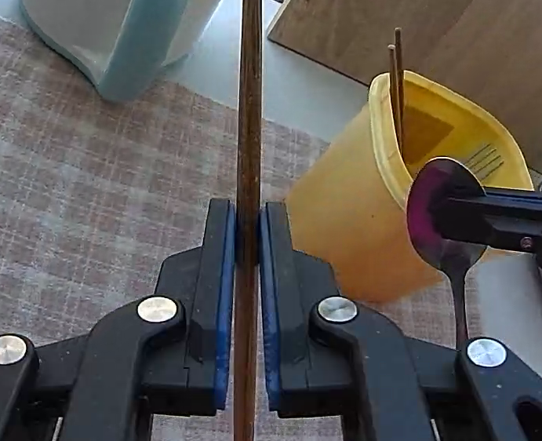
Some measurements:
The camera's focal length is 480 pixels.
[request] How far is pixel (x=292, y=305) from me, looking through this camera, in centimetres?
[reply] Approximately 9.0 cm.
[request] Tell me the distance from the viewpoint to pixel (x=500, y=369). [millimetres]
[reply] 72 mm or so.
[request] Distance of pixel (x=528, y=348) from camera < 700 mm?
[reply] Yes.
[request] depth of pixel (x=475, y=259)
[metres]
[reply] Around 0.184 m.
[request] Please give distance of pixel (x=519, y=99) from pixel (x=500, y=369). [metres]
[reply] Around 0.586 m.
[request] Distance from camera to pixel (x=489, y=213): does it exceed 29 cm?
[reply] No.
